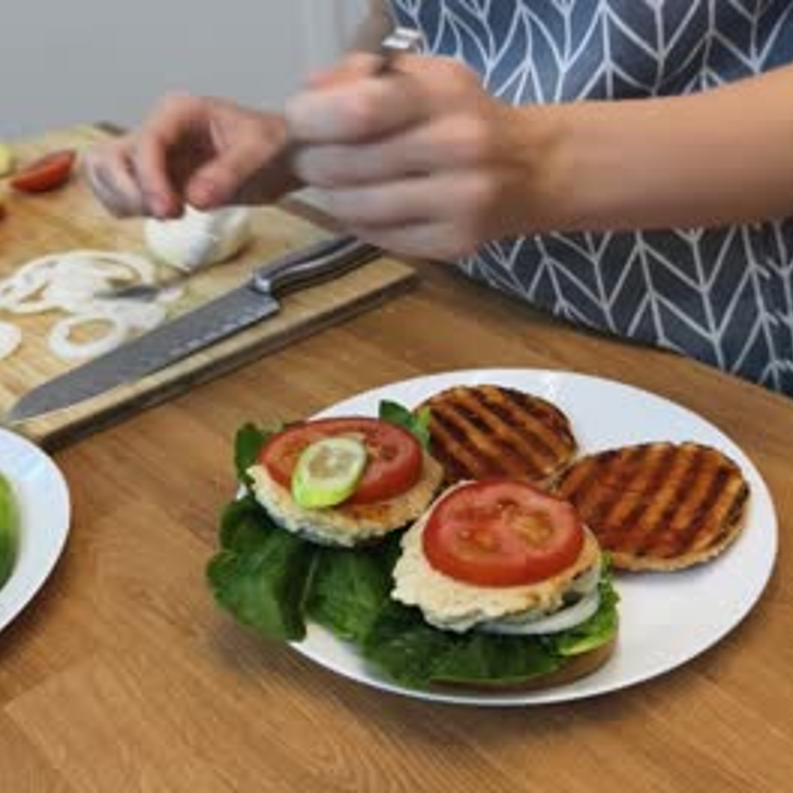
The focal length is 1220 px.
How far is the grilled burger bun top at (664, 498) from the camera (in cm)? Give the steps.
Edges: (555, 489), (750, 489)
Physical size: about 12.3 cm
Size in the image = 750 - 555 = 195 px
Distance from the camera = focal length * physical size / size in the image = 1220 * 12.3 / 195 = 77.0 cm
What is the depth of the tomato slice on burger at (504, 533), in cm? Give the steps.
Edges: (421, 536), (587, 535)
Physical size: about 9.1 cm
Size in the image = sqrt((587 - 421)^2 + (536 - 535)^2) = 166 px
Distance from the camera = focal length * physical size / size in the image = 1220 * 9.1 / 166 = 66.9 cm
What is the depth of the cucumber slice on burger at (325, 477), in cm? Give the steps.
Edges: (292, 472), (364, 472)
Physical size: about 4.2 cm
Size in the image = 364 - 292 = 72 px
Distance from the camera = focal length * physical size / size in the image = 1220 * 4.2 / 72 = 71.2 cm
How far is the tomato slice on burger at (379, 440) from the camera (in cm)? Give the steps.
Edges: (258, 462), (424, 462)
Physical size: about 10.2 cm
Size in the image = 424 - 258 = 166 px
Distance from the camera = focal length * physical size / size in the image = 1220 * 10.2 / 166 = 75.0 cm
